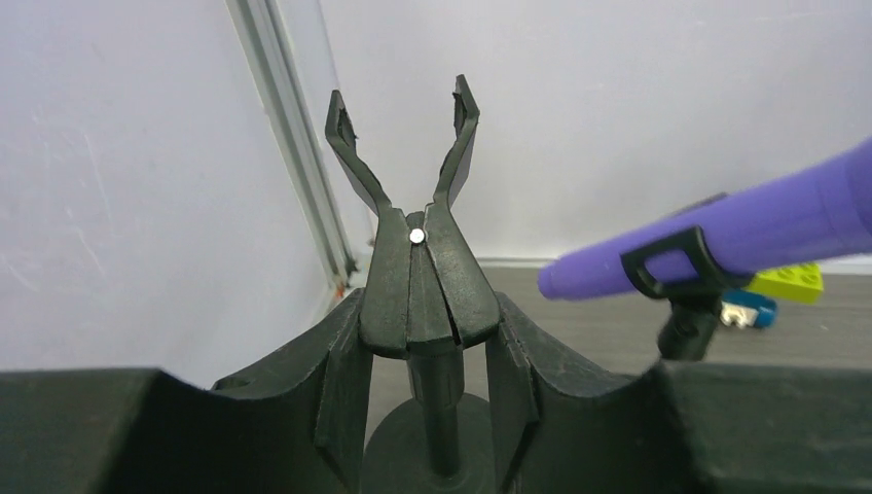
<question>gripper goes 0.6 in forward, fingertips past the mic holder @ 694,293? Reply YES or NO.</question>
<answer>NO</answer>
<question>which way do i move the gripper sideways to line up with the mic holder @ 694,293?</question>
<answer>right</answer>
<question>right or left: which way should the purple microphone be moved, in this photo, to come into line with the gripper?</question>
<answer>left</answer>
